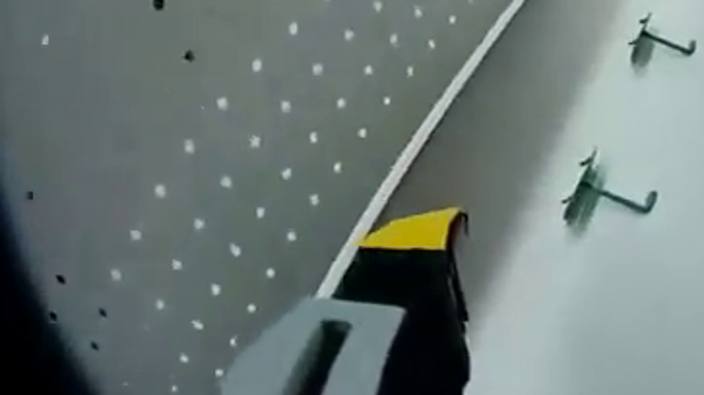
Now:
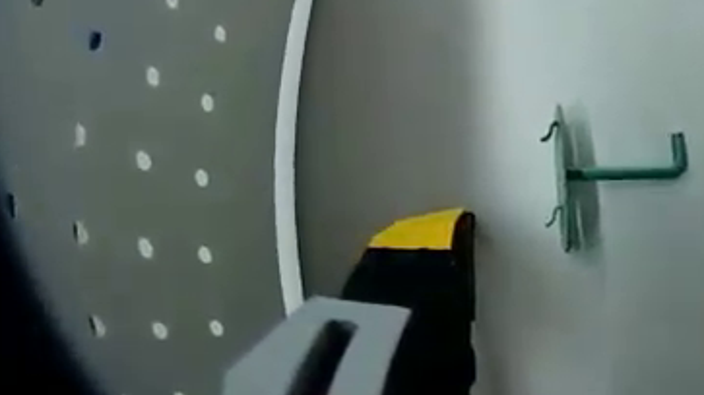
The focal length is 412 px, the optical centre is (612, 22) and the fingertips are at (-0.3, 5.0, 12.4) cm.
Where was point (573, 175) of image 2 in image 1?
[586, 185]
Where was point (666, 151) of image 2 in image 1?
[642, 197]
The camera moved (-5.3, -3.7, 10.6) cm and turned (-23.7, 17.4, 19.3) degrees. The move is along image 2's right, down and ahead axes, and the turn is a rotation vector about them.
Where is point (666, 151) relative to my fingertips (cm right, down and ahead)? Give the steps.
In image 1: (642, 197)
Lens distortion: too large to triangulate
Depth ≈ 13.0 cm
Right of the camera ≈ 1.8 cm
Down from the camera ≈ 4.3 cm
From the fingertips = (right, down, depth) - fingertips = (1.8, 4.3, 13.0) - (-0.3, 5.0, 12.4) = (2.1, -0.7, 0.6) cm
If I closed now, would that point be between the fingertips? maybe
